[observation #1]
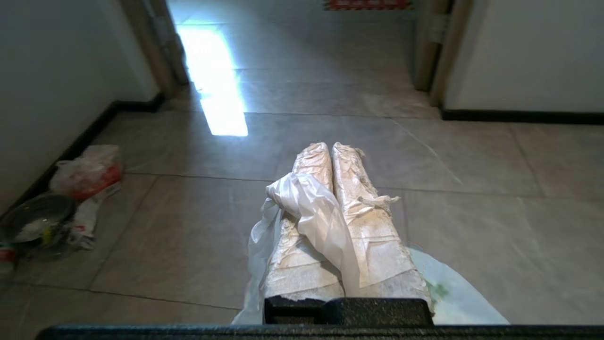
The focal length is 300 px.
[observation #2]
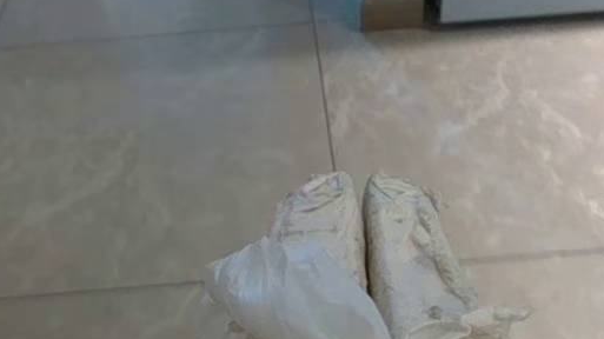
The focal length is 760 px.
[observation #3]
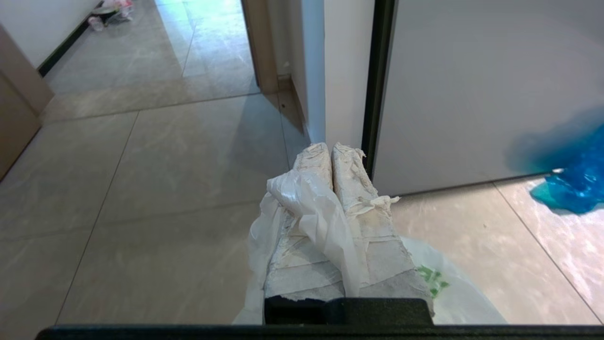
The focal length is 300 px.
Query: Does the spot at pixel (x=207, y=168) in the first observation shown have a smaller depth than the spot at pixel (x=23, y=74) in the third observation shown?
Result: Yes
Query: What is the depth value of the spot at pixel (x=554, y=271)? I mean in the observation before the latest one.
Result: 96 cm
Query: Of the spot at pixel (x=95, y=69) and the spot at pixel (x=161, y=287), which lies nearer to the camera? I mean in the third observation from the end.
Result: The spot at pixel (x=161, y=287)
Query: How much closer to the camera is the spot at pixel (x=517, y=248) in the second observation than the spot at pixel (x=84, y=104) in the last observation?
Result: 43 cm
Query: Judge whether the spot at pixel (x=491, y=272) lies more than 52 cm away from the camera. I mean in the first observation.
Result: Yes
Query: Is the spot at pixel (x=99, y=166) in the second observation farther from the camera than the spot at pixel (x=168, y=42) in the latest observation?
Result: No
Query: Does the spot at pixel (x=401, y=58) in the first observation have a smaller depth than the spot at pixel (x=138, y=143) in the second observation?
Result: No
